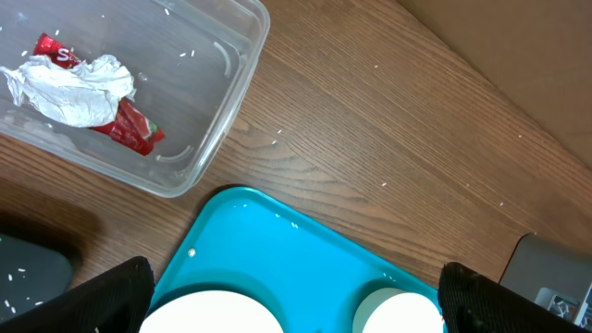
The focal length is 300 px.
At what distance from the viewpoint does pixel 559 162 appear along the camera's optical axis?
1.645 ft

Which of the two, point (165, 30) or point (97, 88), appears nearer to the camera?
point (97, 88)

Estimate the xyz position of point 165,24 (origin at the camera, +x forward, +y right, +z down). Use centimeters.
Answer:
(32.6, -14.4, -15.6)

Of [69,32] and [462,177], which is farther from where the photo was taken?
[462,177]

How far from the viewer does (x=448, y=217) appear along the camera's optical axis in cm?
44.5

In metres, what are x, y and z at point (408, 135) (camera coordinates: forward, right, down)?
(0.421, 0.156, -0.045)

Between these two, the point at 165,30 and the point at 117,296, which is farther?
the point at 165,30

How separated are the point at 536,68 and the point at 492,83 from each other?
0.230 feet

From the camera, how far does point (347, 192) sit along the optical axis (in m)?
0.40

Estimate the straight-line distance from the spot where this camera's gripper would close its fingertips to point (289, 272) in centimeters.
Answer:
30.0

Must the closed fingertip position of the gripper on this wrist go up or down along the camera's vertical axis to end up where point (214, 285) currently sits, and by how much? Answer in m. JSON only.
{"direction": "down", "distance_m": 0.105}

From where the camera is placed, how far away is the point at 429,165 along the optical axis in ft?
1.42

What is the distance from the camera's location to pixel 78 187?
12.38 inches

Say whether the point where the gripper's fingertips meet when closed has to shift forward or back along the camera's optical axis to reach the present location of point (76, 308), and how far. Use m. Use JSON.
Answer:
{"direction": "back", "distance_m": 0.031}

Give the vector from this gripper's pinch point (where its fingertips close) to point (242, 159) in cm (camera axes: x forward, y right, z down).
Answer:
(26.5, -6.4, -4.3)

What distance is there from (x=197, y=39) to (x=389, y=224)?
1.111ft

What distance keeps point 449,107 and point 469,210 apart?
6.26 inches

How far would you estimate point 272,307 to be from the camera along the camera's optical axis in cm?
37.4

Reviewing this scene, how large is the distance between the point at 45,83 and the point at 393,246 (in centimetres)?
42.8

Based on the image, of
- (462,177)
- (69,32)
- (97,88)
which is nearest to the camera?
(97,88)

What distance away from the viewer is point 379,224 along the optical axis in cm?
41.4

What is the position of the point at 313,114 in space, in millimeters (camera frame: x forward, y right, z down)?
(382, 20, -68)

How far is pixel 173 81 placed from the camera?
33.2 cm

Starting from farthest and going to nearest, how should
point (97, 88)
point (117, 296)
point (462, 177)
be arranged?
point (462, 177) > point (97, 88) > point (117, 296)

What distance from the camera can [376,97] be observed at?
406 mm

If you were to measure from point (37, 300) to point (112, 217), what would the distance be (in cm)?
9.8

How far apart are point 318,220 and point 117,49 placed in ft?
0.98
